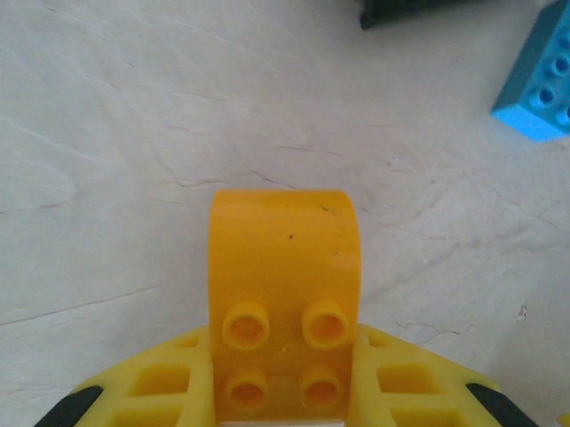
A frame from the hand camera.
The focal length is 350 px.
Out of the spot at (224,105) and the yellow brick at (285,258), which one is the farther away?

the spot at (224,105)

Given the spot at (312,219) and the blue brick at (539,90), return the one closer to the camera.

the spot at (312,219)

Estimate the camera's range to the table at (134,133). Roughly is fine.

~16 cm

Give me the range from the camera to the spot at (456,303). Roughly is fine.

~18 cm

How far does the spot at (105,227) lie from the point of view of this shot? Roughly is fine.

~16 cm

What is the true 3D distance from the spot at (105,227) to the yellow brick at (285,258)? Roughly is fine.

~12 cm

